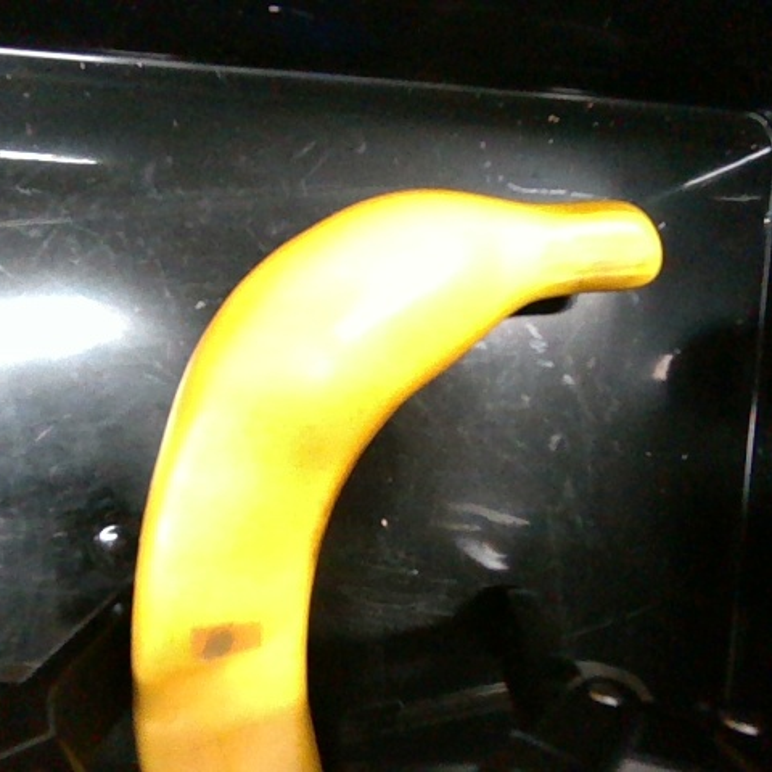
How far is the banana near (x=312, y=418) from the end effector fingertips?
84 mm.
